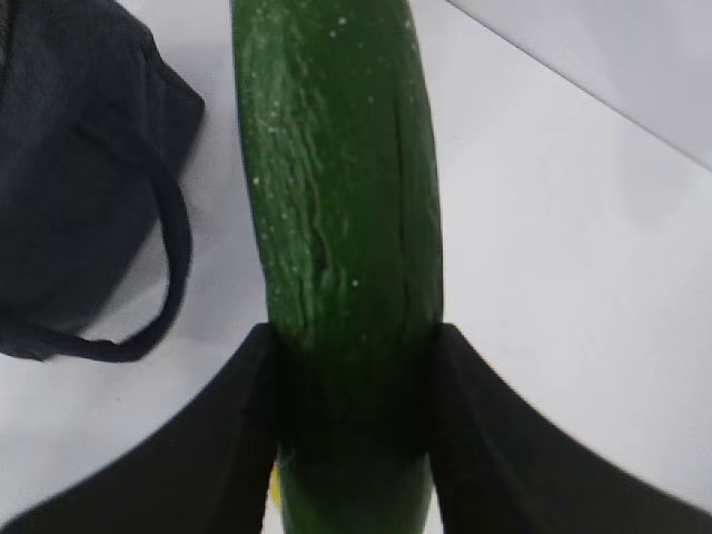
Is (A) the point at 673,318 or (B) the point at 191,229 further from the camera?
(B) the point at 191,229

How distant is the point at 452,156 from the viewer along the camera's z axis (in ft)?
1.282

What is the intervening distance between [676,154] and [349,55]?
0.341 m

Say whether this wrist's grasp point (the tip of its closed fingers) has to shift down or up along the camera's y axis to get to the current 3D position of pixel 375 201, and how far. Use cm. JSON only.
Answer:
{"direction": "up", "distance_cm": 3.3}

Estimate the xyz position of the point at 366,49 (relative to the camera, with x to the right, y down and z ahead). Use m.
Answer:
(0.001, -0.035, 0.096)

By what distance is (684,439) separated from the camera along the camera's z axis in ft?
1.065

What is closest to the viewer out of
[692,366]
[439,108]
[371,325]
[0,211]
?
[371,325]

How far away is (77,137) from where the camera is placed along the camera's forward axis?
28.6 centimetres

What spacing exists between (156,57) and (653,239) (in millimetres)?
348

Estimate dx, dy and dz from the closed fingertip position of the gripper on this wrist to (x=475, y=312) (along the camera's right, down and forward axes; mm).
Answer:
(79, 18, 242)

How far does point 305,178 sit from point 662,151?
0.346 m

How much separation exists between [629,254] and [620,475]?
32.3cm

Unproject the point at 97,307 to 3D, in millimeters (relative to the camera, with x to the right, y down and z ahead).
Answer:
(-171, 40, 361)

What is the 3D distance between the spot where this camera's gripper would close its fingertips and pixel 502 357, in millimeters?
255

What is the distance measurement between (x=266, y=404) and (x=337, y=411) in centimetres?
1.5

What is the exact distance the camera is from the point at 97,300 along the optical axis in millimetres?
355

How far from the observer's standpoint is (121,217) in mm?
347

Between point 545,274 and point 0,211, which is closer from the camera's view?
point 0,211

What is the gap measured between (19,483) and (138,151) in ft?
0.840

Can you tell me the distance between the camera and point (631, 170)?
368mm

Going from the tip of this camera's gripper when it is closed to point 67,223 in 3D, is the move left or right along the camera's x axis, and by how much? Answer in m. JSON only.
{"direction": "left", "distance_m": 0.158}

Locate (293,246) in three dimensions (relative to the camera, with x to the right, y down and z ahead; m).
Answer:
(-0.012, 0.000, 0.099)

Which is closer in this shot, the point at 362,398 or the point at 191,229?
the point at 362,398

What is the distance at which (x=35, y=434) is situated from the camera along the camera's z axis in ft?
1.300

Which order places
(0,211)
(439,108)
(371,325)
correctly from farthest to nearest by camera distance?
(439,108) > (0,211) > (371,325)

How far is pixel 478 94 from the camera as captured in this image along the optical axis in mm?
398

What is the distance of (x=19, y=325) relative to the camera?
1.000 feet
